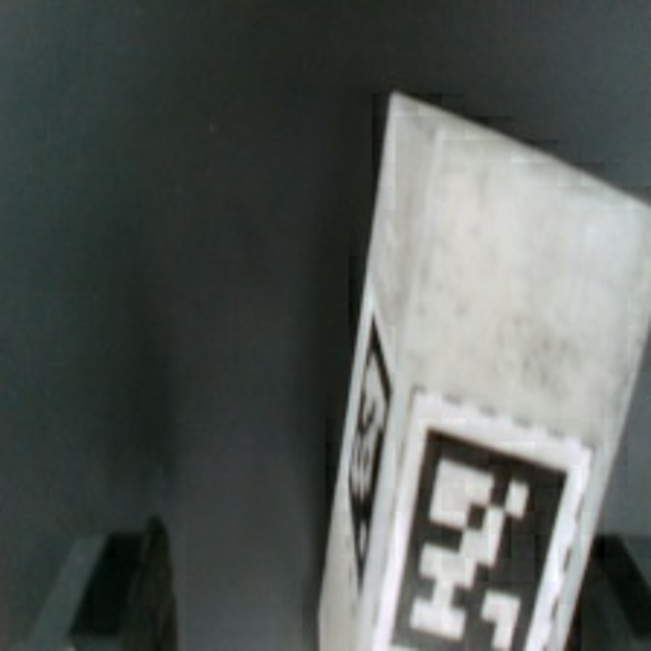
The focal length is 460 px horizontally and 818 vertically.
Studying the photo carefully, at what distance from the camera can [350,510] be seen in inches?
3.19

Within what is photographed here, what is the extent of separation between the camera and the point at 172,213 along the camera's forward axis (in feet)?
0.268

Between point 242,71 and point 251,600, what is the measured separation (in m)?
0.060

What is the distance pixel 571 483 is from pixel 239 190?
59 millimetres

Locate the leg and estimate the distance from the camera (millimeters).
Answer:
[480,350], 60 millimeters

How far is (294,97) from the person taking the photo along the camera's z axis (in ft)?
0.260

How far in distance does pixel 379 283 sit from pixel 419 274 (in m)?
0.018

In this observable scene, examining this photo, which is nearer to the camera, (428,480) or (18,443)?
(428,480)

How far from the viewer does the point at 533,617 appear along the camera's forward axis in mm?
68

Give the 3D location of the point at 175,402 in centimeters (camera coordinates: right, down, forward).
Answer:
(-3.0, 0.9, 8.8)

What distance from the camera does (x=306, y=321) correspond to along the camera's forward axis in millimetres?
87

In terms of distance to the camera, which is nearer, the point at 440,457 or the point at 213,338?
the point at 440,457

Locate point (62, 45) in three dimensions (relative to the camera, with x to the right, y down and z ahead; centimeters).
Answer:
(-4.4, -2.6, 7.6)

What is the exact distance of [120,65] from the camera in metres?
0.077

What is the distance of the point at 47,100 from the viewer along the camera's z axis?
7.7cm

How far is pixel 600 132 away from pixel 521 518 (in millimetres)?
45

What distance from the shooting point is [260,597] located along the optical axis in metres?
0.098
